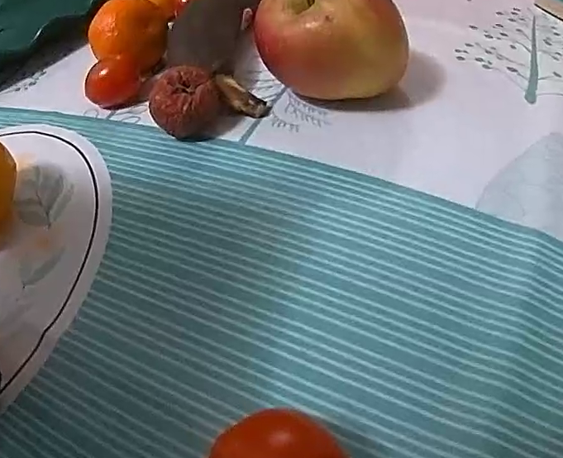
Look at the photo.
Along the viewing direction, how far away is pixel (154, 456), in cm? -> 13.3 centimetres.
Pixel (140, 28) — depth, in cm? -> 25.6 centimetres.
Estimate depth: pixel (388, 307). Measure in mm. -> 159 millimetres.
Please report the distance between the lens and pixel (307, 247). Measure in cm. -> 17.9 centimetres.
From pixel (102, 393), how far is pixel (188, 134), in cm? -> 12.1 centimetres.
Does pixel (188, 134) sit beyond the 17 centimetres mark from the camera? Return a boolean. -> True
